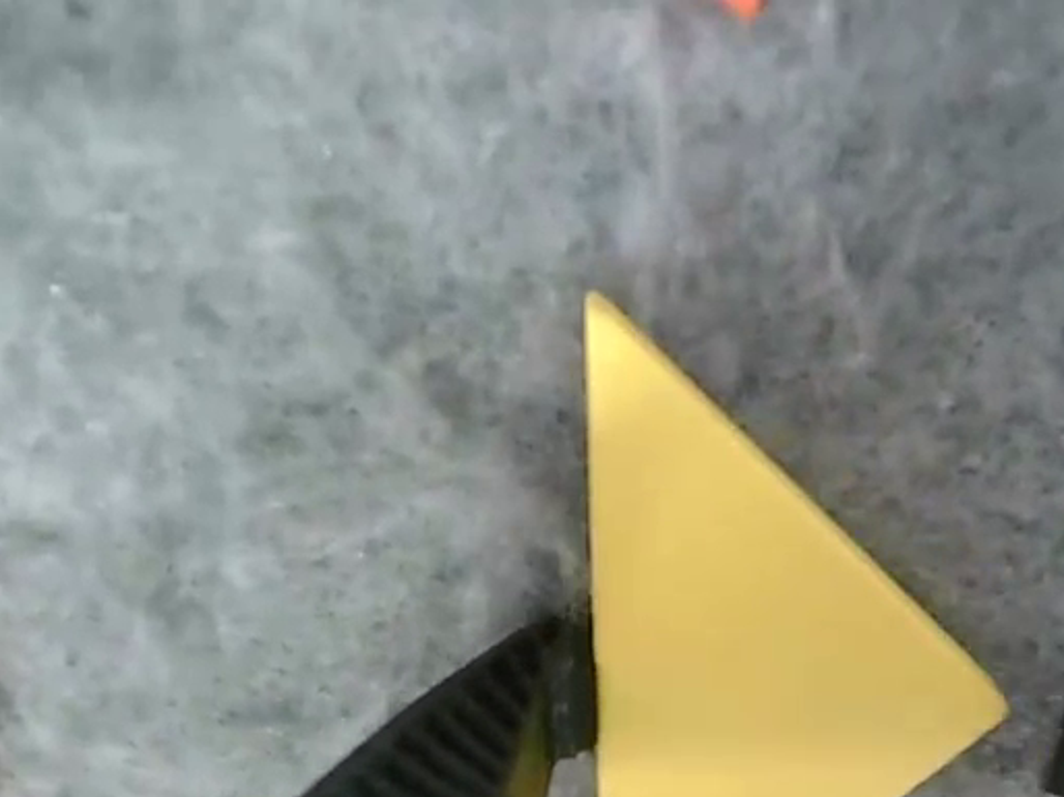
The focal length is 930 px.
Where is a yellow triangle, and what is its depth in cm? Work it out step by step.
Location: (779, 692)
Edges: (595, 645), (945, 635)
Apparent span = √((945 − 595)² + (645 − 635)²) = 350 px
Physical span ≈ 4.2 cm
Depth = focal length × physical span ÷ apparent span = 930 × 4.2 ÷ 350 = 11.2 cm
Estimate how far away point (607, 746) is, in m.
0.117
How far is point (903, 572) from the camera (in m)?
0.113
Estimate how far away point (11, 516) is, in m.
0.112
